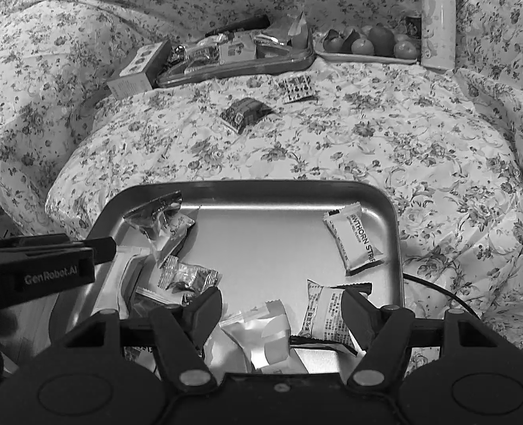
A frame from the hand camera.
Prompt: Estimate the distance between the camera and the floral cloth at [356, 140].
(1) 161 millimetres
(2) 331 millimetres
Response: (2) 331 millimetres

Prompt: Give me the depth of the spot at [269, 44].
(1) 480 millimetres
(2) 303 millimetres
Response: (1) 480 millimetres

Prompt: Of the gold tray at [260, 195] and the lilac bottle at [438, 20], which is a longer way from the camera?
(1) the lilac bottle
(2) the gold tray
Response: (1) the lilac bottle

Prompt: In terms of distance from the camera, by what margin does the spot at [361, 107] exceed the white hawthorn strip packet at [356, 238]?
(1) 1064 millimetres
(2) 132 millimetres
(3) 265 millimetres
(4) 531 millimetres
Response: (2) 132 millimetres

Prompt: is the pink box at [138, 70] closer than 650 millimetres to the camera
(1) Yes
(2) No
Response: (1) Yes

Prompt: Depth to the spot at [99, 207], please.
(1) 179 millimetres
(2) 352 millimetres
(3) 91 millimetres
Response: (2) 352 millimetres

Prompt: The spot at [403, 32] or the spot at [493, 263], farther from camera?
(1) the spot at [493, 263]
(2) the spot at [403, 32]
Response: (2) the spot at [403, 32]

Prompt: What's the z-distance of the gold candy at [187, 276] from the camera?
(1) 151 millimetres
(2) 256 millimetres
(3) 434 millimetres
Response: (2) 256 millimetres

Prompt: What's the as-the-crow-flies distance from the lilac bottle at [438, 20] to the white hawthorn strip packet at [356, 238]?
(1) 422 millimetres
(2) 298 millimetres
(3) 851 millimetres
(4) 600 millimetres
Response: (1) 422 millimetres

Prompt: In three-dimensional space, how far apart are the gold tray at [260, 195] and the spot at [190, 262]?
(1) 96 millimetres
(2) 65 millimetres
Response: (1) 96 millimetres

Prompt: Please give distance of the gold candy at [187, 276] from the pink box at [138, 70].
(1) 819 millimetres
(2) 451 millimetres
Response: (2) 451 millimetres

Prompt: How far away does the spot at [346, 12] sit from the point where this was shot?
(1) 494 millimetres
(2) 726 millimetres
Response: (1) 494 millimetres

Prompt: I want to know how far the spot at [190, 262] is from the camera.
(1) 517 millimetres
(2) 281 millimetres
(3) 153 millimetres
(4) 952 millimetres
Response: (2) 281 millimetres

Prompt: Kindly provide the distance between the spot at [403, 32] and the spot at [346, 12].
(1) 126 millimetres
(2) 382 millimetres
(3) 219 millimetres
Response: (1) 126 millimetres

